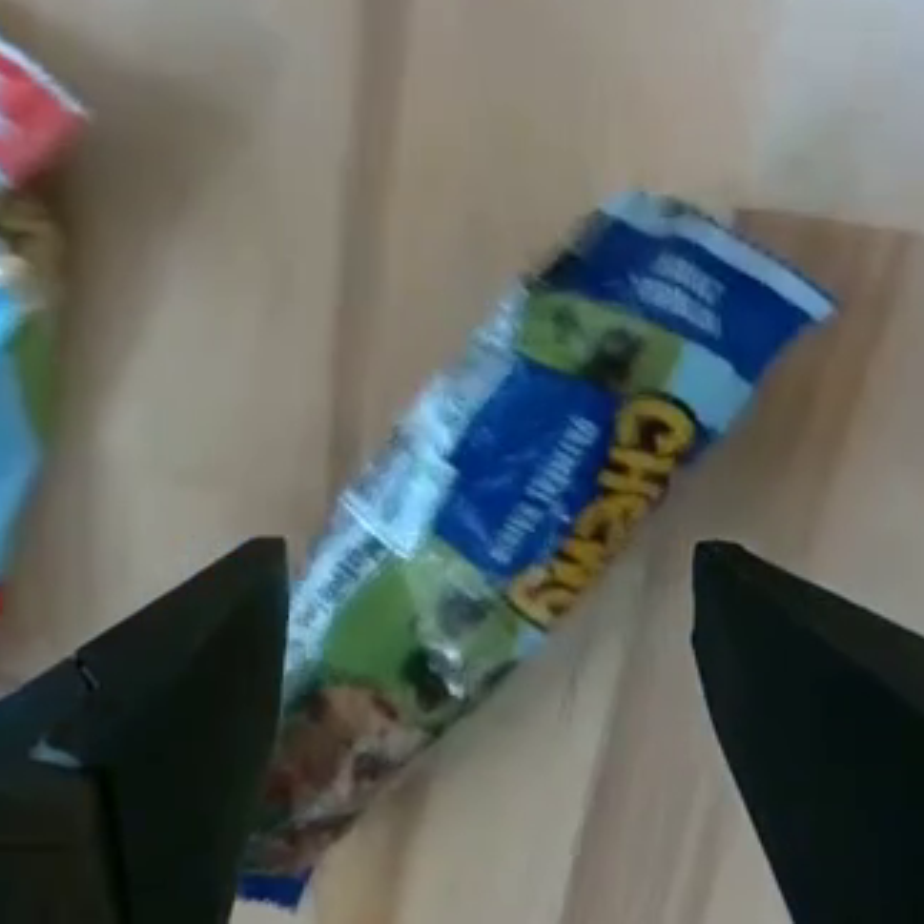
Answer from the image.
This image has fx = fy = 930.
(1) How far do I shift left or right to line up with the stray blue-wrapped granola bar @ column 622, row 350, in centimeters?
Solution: Right 1.4 cm.
